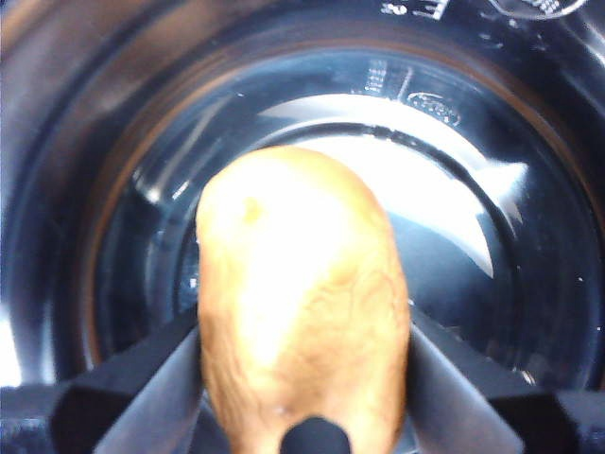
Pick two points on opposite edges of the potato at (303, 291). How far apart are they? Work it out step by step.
True span ≈ 5.7 cm
Endpoints: (301, 148), (305, 419)
Span in the image = √((305 - 301)² + (419 - 148)²) = 271 px
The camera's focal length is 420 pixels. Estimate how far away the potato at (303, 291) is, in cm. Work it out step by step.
Distance from the camera = focal length · true span / span in the image = 420 · 5.7 / 271 = 8.8 cm
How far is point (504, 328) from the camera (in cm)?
17.1
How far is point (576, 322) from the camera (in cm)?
15.0
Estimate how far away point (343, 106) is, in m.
0.176
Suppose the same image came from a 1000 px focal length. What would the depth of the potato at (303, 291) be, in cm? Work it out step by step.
Distance from the camera = focal length · true span / span in the image = 1000 · 5.7 / 271 = 21.0 cm
